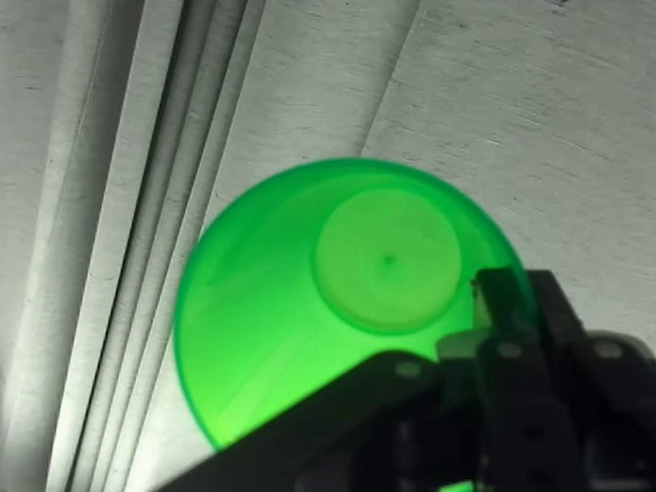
How far back from the lens is pixel (355, 75)? Report lengths in metres. Tell me briefly.
1.06m from the camera.
What's the depth of the green cup at pixel (254, 351) in this frame? Report lengths in metres. Answer in a sentence.
It's roughly 0.18m from the lens.
Distance from the green cup at pixel (254, 351) to pixel (355, 75)? Report lengths in metres. Tell me briefly.
Roughly 0.92m.
Compared to pixel (81, 86), how much farther from the lens is pixel (128, 473)? Report lengths in metres. Answer in a sentence.
That's about 0.40m.
For this image, determine the depth of pixel (37, 139). Report lengths in metres. Answer in a sentence.
Its depth is about 1.28m.
how far is it pixel (81, 86) to pixel (37, 139)
Report lengths in metres. Tell me briefly.
0.15m
How far apart, point to point, are pixel (128, 473) and pixel (50, 78)? Report lengths in metres. Answer in a sentence.
It comes to 0.85m.
